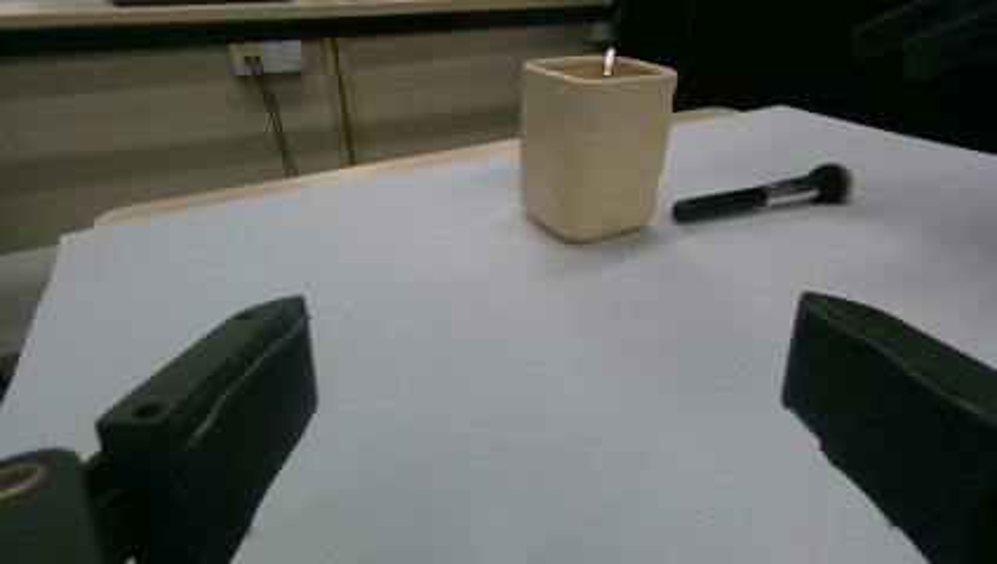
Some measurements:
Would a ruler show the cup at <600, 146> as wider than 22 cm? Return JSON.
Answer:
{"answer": false}
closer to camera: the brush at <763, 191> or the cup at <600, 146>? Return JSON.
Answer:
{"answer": "cup"}
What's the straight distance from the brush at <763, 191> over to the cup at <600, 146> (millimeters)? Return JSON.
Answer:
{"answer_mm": 166}
